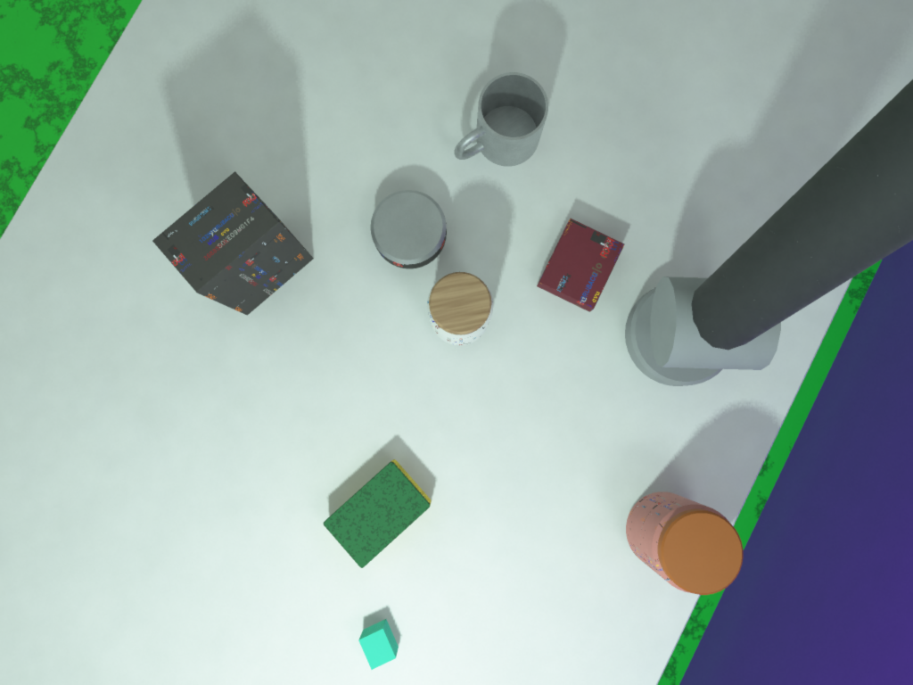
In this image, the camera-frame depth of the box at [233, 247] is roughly 665 millimetres.
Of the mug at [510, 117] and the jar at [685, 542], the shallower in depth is the jar.
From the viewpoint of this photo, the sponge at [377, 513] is 765 millimetres away.
